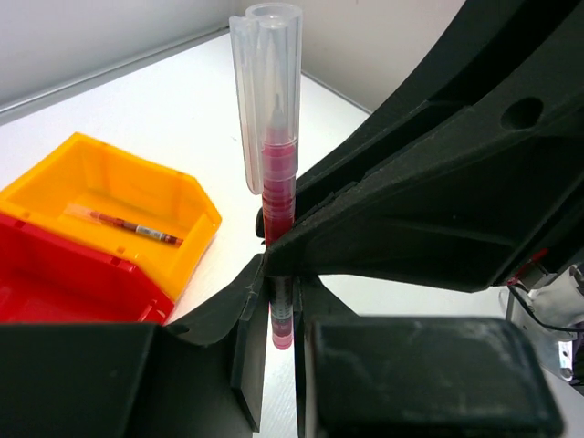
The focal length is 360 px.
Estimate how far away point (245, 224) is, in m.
0.468
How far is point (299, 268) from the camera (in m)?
0.116
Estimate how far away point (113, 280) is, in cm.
32.1
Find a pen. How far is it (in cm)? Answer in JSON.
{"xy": [266, 45], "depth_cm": 8.0}
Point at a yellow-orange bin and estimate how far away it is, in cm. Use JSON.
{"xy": [88, 172], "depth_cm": 40.6}
